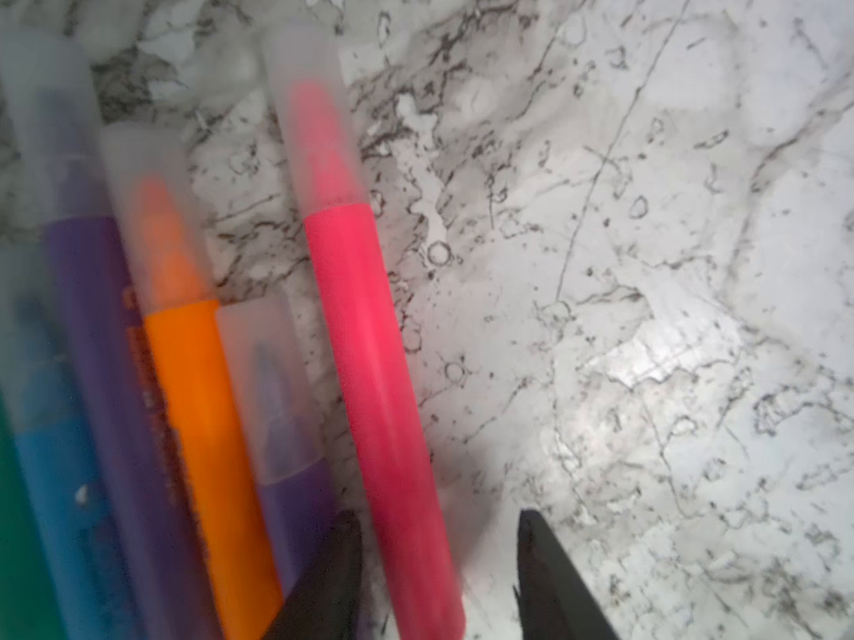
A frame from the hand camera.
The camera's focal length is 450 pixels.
> Tell me how the hand must move, in its own frame, to be at the slim pink felt-tip pen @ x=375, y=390. Reply in plain English.
It needs 1.3cm left, 2.5cm up and 1.2cm forward.
